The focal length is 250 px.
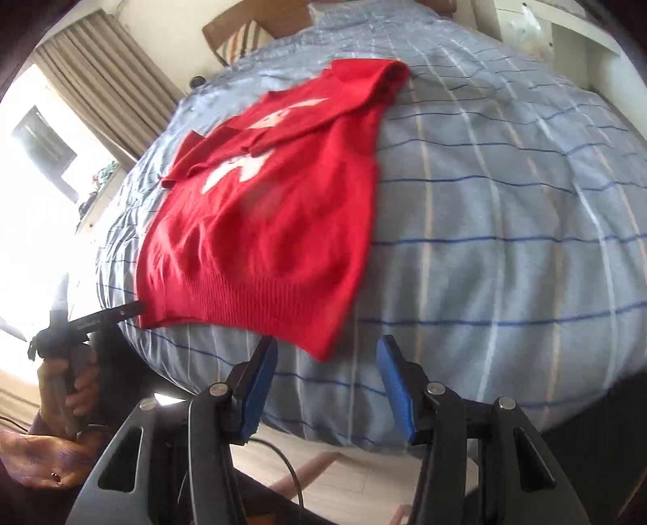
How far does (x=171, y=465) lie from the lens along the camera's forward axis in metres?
0.05

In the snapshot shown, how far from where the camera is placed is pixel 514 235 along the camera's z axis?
122mm

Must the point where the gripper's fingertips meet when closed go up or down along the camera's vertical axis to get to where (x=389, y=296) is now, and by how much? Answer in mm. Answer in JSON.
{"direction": "up", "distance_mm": 25}

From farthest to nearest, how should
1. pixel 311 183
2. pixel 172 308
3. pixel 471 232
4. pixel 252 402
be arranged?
pixel 172 308 > pixel 311 183 > pixel 471 232 > pixel 252 402

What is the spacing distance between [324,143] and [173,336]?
0.898 feet

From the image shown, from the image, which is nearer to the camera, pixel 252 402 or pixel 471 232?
pixel 252 402

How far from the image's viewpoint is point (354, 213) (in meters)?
0.17

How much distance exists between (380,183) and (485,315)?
120 mm

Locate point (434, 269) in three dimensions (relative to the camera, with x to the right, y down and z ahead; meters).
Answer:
(0.066, -0.005, 0.143)

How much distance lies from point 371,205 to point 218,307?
15.4 centimetres

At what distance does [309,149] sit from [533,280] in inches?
8.60

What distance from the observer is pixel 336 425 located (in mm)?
179

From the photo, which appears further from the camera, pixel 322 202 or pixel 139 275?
pixel 139 275

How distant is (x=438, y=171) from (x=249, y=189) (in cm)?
16.5

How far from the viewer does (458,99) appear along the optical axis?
203mm

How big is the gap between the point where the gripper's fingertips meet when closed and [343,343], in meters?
0.04

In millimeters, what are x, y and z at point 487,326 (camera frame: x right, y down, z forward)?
(95, 29, 123)

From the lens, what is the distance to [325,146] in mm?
215

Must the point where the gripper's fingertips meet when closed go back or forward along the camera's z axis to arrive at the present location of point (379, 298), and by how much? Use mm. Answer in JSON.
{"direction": "forward", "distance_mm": 29}

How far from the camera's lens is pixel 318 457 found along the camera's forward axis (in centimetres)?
49.7

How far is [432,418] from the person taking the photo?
63 millimetres

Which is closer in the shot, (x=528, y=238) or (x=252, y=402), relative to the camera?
(x=252, y=402)

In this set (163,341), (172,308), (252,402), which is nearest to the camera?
(252,402)

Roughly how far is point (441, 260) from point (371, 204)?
62 millimetres

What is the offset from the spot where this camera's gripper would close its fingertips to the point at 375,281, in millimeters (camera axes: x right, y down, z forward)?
(31, -35, 30)

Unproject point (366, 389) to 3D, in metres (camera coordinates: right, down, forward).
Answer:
(0.029, 0.079, 0.163)

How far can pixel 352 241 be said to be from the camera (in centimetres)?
16.6
